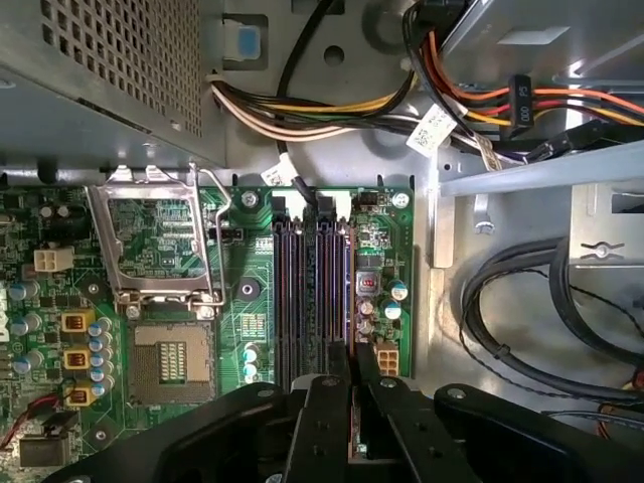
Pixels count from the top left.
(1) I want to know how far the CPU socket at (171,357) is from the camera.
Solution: approximately 19.4 cm
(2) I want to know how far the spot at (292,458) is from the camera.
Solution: approximately 7.7 cm
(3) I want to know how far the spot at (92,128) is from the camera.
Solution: approximately 9.5 cm
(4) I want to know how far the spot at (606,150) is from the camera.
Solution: approximately 8.1 cm
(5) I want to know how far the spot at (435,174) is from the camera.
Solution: approximately 19.6 cm
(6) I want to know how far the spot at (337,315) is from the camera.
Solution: approximately 18.6 cm
